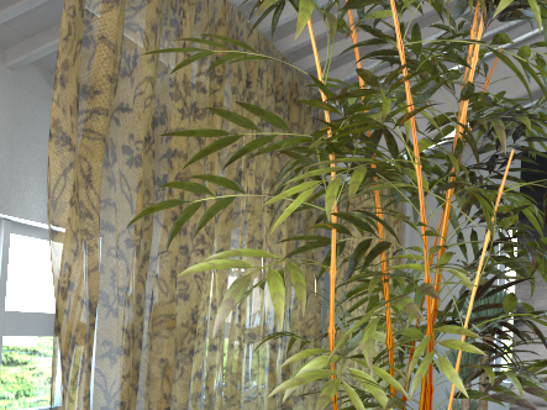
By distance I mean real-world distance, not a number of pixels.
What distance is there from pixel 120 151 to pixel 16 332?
8.98ft

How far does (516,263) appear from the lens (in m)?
2.70

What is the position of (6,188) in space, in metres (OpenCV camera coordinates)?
(-1.12, -0.07, 4.83)

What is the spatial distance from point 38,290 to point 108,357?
1787 millimetres

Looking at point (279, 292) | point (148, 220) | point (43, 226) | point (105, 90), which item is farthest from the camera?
point (105, 90)

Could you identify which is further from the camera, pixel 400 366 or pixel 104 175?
pixel 104 175

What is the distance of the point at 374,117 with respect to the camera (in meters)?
2.05

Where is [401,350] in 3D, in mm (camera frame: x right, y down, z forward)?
(321, 363, 2713)

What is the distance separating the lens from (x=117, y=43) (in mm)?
11230

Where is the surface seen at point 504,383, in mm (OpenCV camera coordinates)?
(2056, 1592, 9567)

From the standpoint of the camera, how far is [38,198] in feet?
16.7

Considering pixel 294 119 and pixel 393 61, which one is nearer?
pixel 393 61

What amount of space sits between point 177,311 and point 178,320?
11cm

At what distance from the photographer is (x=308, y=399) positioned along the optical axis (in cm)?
1268

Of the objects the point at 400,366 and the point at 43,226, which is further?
the point at 43,226

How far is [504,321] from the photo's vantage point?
2450mm

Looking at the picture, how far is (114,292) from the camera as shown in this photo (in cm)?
736

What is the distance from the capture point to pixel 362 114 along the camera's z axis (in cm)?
238

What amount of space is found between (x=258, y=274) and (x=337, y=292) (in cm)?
416

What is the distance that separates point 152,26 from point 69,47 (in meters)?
1.27

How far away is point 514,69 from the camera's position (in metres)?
2.22

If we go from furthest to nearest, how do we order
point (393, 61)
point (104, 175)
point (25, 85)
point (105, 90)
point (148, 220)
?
1. point (105, 90)
2. point (148, 220)
3. point (104, 175)
4. point (25, 85)
5. point (393, 61)

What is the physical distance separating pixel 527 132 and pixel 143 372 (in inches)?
207
